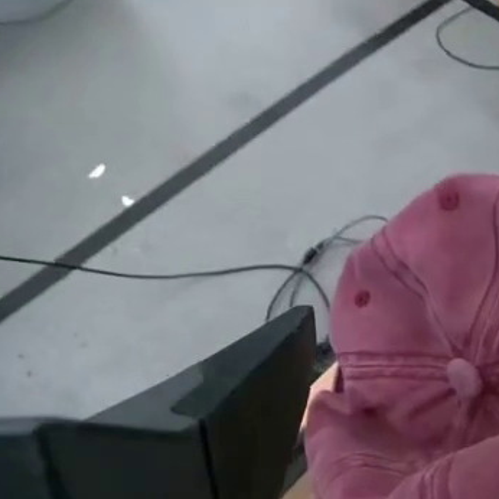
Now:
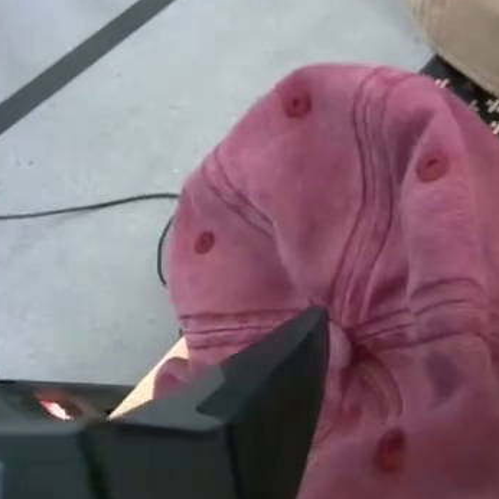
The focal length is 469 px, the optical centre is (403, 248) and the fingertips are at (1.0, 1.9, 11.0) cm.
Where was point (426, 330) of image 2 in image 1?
out of view
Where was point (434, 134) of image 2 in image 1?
out of view
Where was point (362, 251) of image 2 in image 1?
[494, 309]
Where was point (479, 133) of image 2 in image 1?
out of view
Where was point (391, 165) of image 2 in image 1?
out of view
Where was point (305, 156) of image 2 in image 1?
[453, 237]
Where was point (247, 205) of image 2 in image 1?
[406, 271]
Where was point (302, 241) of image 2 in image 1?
[448, 299]
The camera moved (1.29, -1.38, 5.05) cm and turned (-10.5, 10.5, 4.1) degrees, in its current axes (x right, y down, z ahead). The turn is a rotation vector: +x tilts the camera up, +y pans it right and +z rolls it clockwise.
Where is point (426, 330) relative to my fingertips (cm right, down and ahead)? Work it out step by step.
In image 1: out of view, so can't triangulate
Depth ~ 10.4 cm
Right of the camera = (x - centre x) * depth / focal length = (426 - 403) * 10.4 / 469 = 0.5 cm
Down from the camera = (y - centre y) * depth / focal length = (330 - 248) * 10.4 / 469 = 1.8 cm
From the fingertips = (right, down, depth) - fingertips = (0.5, 1.8, 10.4) - (1.0, 1.9, 11.0) = (-0.5, -0.1, -0.6) cm
Between the fingers? yes
